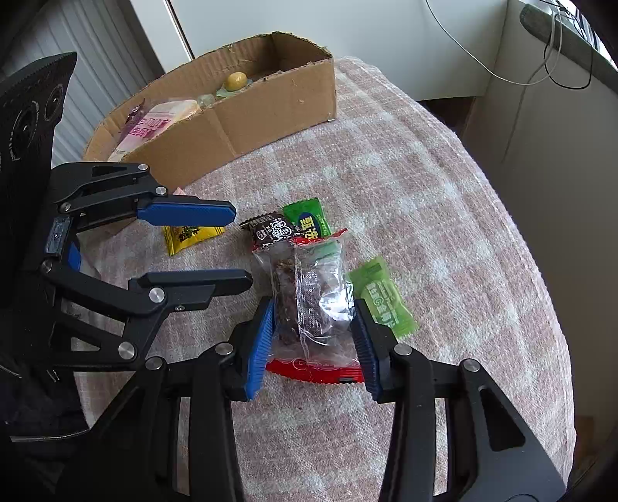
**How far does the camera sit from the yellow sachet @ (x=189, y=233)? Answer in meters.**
~0.152 meters

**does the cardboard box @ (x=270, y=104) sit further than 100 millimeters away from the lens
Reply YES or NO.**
YES

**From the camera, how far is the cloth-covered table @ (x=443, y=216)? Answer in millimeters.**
~142 millimeters

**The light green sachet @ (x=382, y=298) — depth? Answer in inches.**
~4.8 inches

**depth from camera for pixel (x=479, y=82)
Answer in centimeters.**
~35.6 centimeters

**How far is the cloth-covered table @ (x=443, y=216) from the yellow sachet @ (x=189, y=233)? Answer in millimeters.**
~176 millimeters

